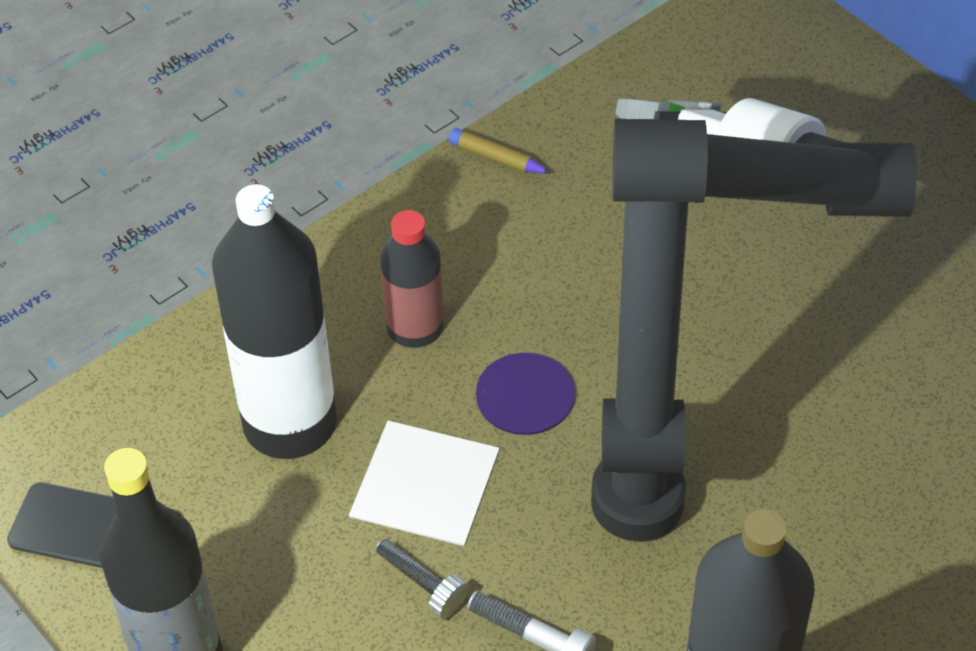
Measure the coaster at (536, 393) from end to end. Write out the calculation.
Real span ≈ 9.2 cm
Edges: (476, 393), (574, 393)
Span in pixels = 574 − 476 = 98 px
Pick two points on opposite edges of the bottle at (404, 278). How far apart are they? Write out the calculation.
Real span ≈ 5.4 cm
Edges: (382, 280), (441, 277)
Span in pixels = √((441 − 382)² + (280 − 277)²) = 59 px
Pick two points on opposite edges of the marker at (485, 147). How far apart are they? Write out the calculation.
Real span ≈ 11.2 cm
Edges: (450, 134), (549, 173)
Span in pixels = √((549 − 450)² + (173 − 134)²) = 106 px
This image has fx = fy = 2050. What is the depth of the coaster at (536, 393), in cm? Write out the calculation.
Depth = focal length × real span ÷ span in pixels = 2050 × 9.2 ÷ 98 = 192.4 cm
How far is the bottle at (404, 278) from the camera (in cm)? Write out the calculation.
Depth = focal length × real span ÷ span in pixels = 2050 × 5.4 ÷ 59 = 187.6 cm
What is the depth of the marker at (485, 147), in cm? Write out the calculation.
Depth = focal length × real span ÷ span in pixels = 2050 × 11.2 ÷ 106 = 216.6 cm
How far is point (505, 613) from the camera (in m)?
1.744
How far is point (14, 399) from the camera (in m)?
2.673
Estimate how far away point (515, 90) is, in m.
3.004
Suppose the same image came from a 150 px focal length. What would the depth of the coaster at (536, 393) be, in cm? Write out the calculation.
Depth = focal length × real span ÷ span in pixels = 150 × 9.2 ÷ 98 = 14.1 cm
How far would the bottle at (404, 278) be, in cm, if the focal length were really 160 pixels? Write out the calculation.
Depth = focal length × real span ÷ span in pixels = 160 × 5.4 ÷ 59 = 14.6 cm
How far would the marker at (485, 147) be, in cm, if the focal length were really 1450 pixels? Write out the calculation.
Depth = focal length × real span ÷ span in pixels = 1450 × 11.2 ÷ 106 = 153.2 cm
